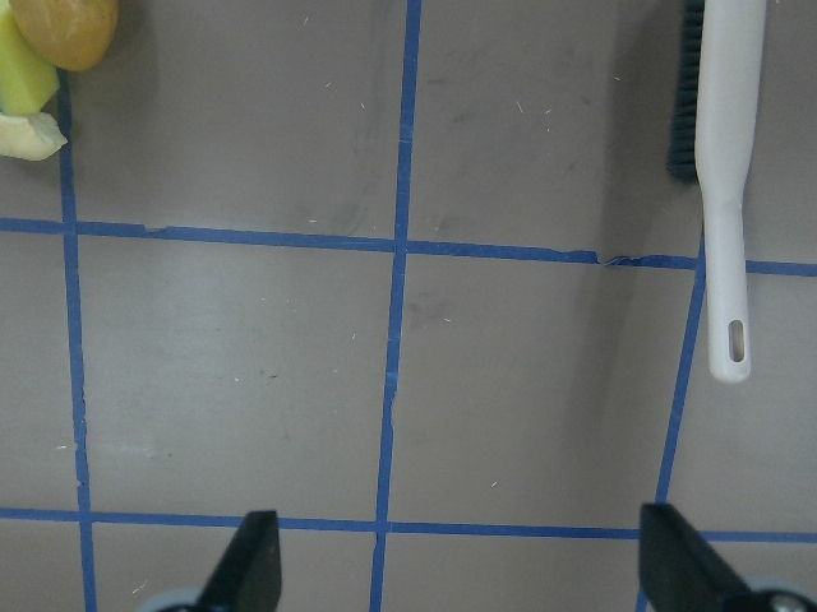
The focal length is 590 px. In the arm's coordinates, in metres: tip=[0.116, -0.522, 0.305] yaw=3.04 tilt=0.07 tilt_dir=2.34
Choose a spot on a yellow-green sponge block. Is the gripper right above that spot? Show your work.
Yellow-green sponge block: pixel (29, 82)
Where the gripper would land: (408, 323)
Error right in the image ≈ -0.248 m
Error up in the image ≈ 0.175 m
Image right, in the arm's axes = (cos(yaw), sin(yaw)) = (cos(3.04), sin(3.04)) = (-0.995, 0.101)
Image up, in the arm's axes = (-sin(yaw), cos(yaw)) = (-0.101, -0.995)
Move = error right · image right + error up · image up = -0.248 · (-0.995, 0.101) + 0.175 · (-0.101, -0.995) = (0.229, -0.199) m
Goal = tip + move = (0.116, -0.522) + (0.229, -0.199) = (0.345, -0.721) m
Length of the move = √(0.229² + (-0.199)²) = 0.303 m
Lined up (within 0.02 m)? 0.303 ≥ 0.02, so no
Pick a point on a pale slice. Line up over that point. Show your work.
Pale slice: pixel (32, 137)
Where the gripper would land: (408, 323)
Error right in the image ≈ -0.252 m
Error up in the image ≈ 0.140 m
Image right, in the arm's axes = (cos(yaw), sin(yaw)) = (cos(3.04), sin(3.04)) = (-0.995, 0.101)
Image up, in the arm's axes = (-sin(yaw), cos(yaw)) = (-0.101, -0.995)
Move = error right · image right + error up · image up = -0.252 · (-0.995, 0.101) + 0.140 · (-0.101, -0.995) = (0.237, -0.165) m
Goal = tip + move = (0.116, -0.522) + (0.237, -0.165) = (0.353, -0.687) m
Length of the move = √(0.237² + (-0.165)²) = 0.289 m
Lined up before the move (within 0.02 m)? 0.289 ≥ 0.02, so no
